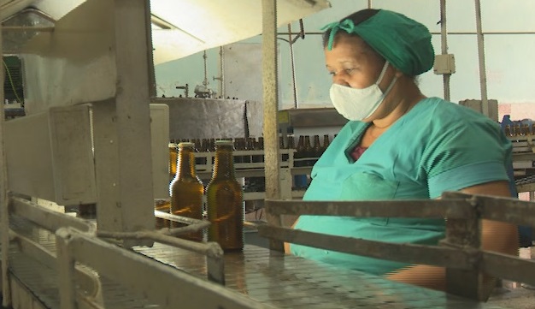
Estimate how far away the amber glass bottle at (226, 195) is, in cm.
130.6
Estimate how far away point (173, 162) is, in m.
1.576
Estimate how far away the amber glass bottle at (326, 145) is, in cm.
409.8
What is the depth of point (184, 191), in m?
1.366
